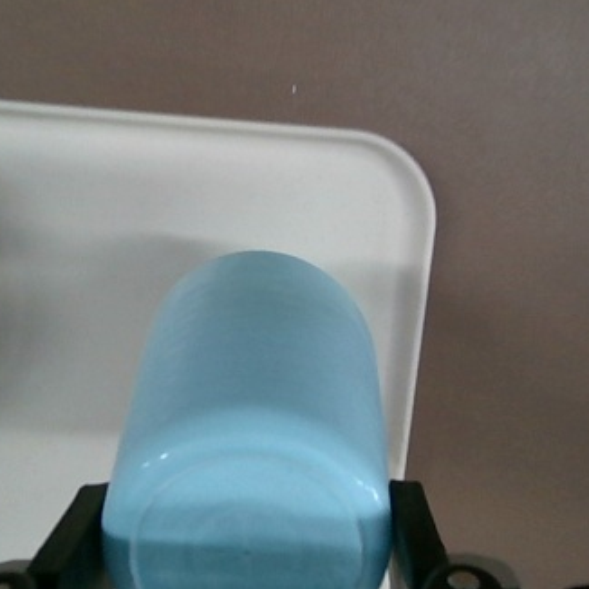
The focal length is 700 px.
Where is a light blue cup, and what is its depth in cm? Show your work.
Pixel: (248, 514)
Opposite edges: (118, 459), (385, 459)
Size in pixels = 385 - 118 = 267 px
Actual size ~ 5.3 cm
Distance = focal length * actual size / size in pixels = 700 * 5.3 / 267 = 13.9 cm
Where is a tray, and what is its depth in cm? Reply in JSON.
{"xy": [47, 223], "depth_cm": 26.7}
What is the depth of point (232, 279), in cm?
19.3
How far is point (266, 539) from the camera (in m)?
0.13
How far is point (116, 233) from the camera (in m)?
0.27
